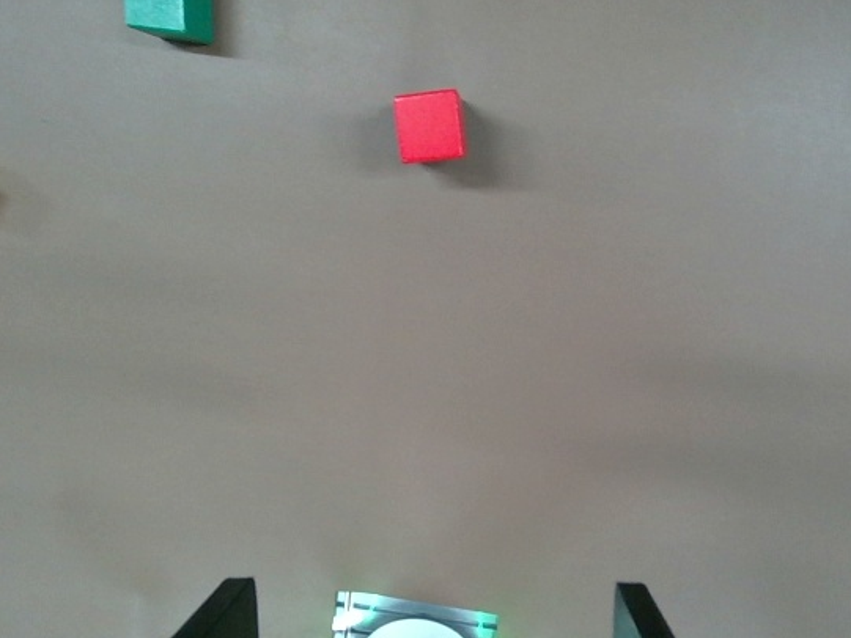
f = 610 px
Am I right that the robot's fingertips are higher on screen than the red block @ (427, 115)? no
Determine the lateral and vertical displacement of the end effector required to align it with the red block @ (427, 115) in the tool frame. 0.031 m left, 0.233 m up
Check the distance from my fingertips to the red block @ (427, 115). 0.432 m
